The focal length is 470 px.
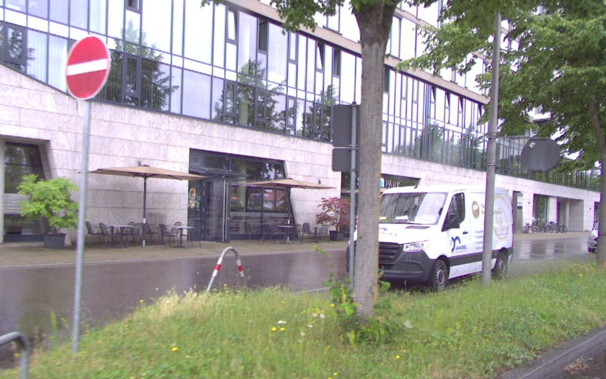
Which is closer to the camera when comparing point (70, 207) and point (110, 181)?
point (70, 207)

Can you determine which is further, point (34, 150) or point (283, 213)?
point (283, 213)

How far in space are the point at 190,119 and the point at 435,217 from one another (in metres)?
11.6

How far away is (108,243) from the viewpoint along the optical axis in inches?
601

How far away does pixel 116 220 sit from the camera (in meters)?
16.2

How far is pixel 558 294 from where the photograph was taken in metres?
8.28

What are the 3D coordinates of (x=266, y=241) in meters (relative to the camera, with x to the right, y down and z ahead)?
(-1.61, 2.16, 19.95)

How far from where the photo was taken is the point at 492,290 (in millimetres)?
7530

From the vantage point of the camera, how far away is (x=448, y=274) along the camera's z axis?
33.1 ft

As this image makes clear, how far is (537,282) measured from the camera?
9.63 m

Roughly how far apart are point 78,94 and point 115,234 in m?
11.5

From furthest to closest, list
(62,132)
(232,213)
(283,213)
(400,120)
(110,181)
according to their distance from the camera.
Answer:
(400,120) > (283,213) > (232,213) > (110,181) > (62,132)

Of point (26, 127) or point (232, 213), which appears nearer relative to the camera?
point (26, 127)

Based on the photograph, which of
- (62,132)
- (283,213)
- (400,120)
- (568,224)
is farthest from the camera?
(568,224)

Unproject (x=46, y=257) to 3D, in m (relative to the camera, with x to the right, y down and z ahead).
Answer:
(-6.94, 1.74, 11.76)

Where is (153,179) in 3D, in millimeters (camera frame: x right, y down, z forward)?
(-5744, -387, 17411)

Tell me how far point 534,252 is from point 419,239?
49.0ft

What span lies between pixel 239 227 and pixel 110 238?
686 centimetres

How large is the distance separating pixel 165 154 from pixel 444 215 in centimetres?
1142

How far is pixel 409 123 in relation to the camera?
1227 inches

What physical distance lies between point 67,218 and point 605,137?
578 inches

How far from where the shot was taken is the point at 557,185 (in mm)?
50991

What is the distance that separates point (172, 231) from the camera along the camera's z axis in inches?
709
